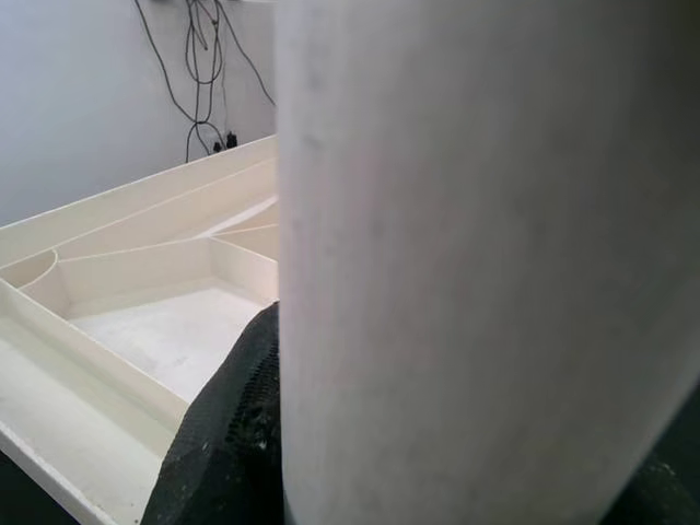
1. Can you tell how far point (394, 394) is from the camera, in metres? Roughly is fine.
I'd say 0.05 metres.
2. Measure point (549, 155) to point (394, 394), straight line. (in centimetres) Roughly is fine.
approx 3 centimetres
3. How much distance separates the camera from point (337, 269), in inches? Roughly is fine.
Its depth is about 2 inches.
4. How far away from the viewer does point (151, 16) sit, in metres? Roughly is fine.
0.84 metres or so.
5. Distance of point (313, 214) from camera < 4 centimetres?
No
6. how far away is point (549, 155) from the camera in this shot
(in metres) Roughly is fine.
Roughly 0.04 metres from the viewpoint.
